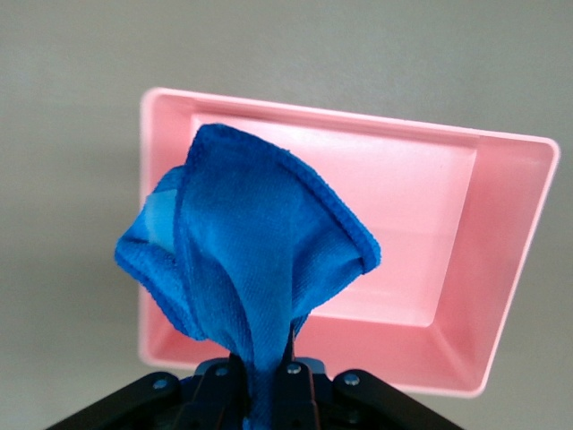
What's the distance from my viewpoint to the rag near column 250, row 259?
13.6 centimeters

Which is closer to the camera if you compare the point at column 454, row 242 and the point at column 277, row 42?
the point at column 277, row 42

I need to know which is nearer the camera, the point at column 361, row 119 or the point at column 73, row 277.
the point at column 361, row 119

